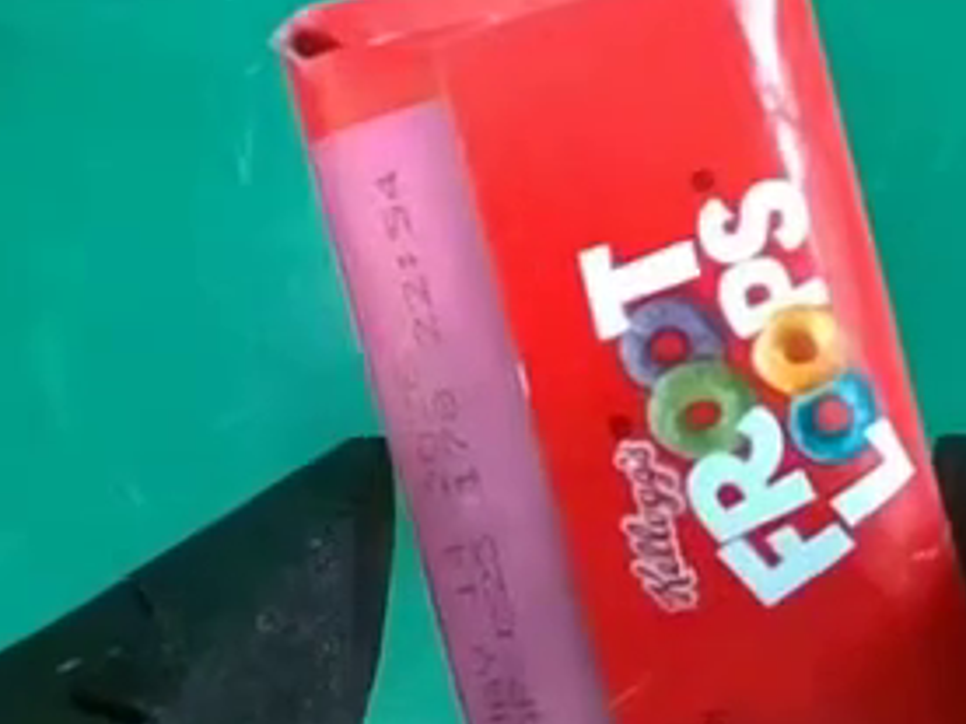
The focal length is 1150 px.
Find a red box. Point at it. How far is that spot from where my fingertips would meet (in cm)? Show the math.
Where the fingertips would meet: pixel (694, 499), depth ≈ 10.9 cm
Red box: pixel (582, 166), depth ≈ 8.2 cm
Forward = object depth - fingertip depth = 8.2 - 10.9 = -2.7 cm
Right of the fingertips ≈ -1.1 cm
Down from the fingertips ≈ -2.8 cm
Total distance = √(forward² + right² + down²) = √((-2.7)² + (-1.1)² + (-2.8)²) = 4.0 cm
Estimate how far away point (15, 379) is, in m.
0.201
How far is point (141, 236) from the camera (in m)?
0.201
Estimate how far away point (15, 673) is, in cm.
6.4
